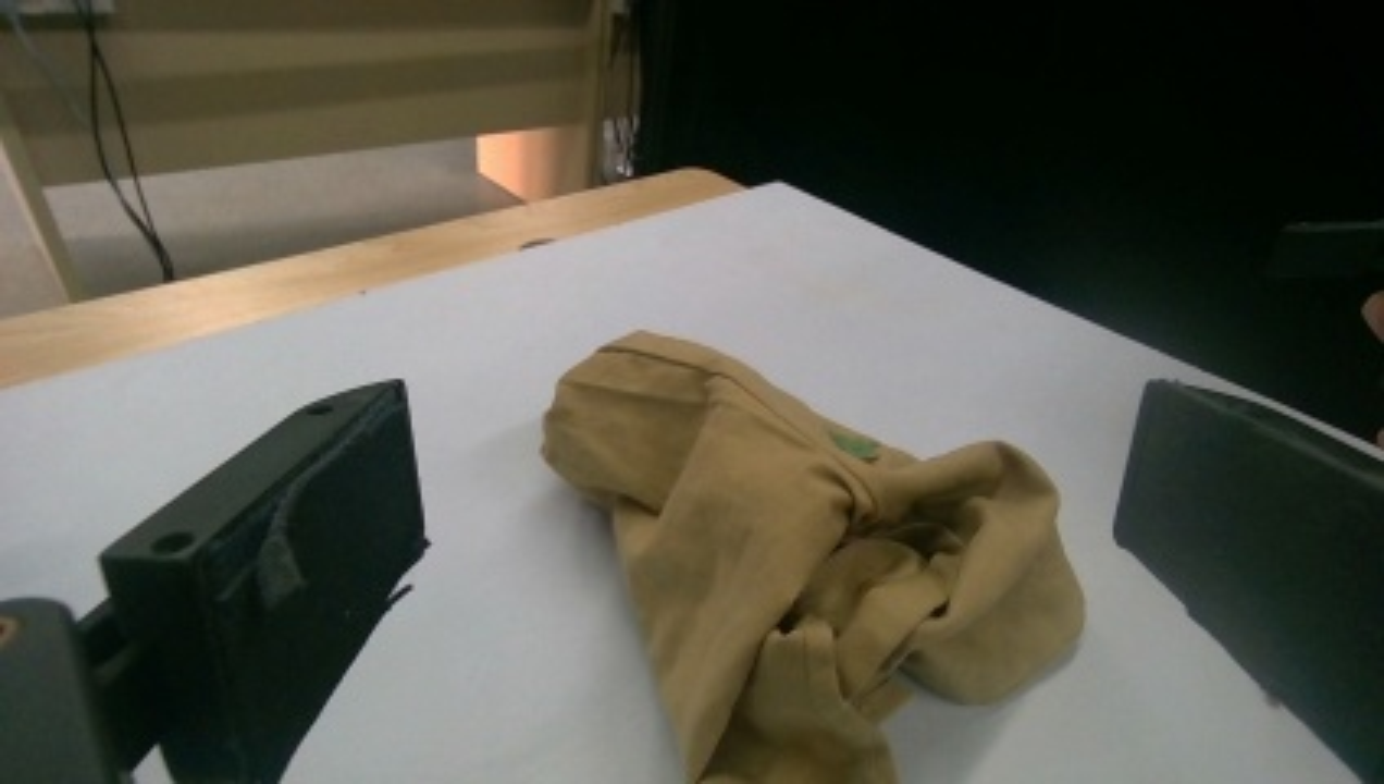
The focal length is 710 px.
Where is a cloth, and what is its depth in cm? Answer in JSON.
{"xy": [785, 521], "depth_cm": 19.9}
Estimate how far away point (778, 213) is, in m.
0.604
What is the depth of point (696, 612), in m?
0.223
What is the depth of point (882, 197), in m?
1.208
